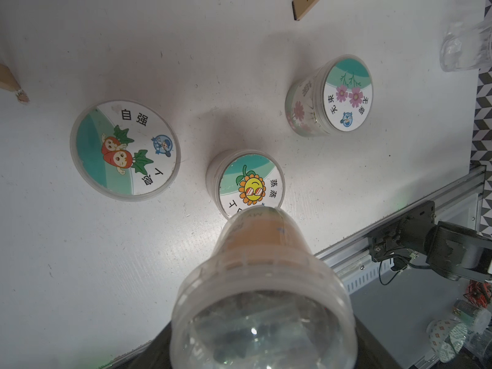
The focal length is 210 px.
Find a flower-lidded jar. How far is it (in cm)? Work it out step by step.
Location: (346, 94)
Opposite edges: (313, 72), (349, 130)
Size in pixels = sqrt((349 - 313)**2 + (130 - 72)**2) = 68 px
True size ~ 8.1 cm
Distance from the camera = focal length * true size / size in pixels = 210 * 8.1 / 68 = 25.0 cm
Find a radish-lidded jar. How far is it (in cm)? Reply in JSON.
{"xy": [125, 150], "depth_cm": 18.0}
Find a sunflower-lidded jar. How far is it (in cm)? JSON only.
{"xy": [251, 184], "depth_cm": 23.4}
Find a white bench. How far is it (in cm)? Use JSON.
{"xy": [36, 255], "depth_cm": 24.3}
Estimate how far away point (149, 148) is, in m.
0.186
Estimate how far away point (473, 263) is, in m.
0.333
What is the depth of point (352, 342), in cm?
7.2
